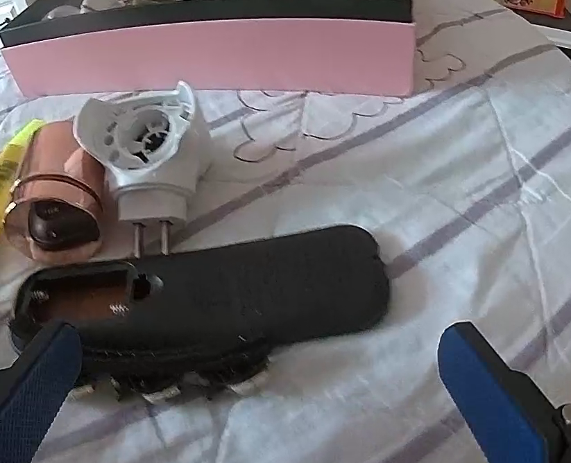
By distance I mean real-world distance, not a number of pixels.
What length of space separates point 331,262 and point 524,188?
0.334ft

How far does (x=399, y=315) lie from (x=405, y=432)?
4.2 cm

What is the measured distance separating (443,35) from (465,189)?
6.01 inches

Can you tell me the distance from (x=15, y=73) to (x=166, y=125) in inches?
7.22

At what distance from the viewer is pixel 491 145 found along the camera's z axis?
19.6cm

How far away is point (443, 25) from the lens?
277 millimetres

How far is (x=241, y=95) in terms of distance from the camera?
9.45 inches

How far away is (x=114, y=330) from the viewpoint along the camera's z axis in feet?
0.456

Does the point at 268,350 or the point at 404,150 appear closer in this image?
the point at 268,350

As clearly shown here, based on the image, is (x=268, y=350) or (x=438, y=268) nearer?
(x=268, y=350)

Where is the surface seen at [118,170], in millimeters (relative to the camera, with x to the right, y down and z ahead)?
(-68, -25, 165)

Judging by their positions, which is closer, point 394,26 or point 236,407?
point 236,407

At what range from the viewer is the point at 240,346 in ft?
0.441

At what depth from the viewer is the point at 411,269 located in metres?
0.157

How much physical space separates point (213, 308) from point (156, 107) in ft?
0.304

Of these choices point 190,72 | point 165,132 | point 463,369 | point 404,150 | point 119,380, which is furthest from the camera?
point 190,72

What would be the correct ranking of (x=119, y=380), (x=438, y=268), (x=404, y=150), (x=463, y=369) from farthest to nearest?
(x=404, y=150), (x=438, y=268), (x=119, y=380), (x=463, y=369)

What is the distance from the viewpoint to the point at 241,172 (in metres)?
0.200

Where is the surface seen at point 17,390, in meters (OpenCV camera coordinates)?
(-0.055, 0.034, 0.073)

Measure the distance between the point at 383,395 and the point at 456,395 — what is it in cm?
3.4

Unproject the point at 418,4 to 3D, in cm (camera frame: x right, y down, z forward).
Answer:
(11.1, -18.1, 30.1)

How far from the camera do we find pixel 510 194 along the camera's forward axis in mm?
175

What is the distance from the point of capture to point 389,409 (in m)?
0.126
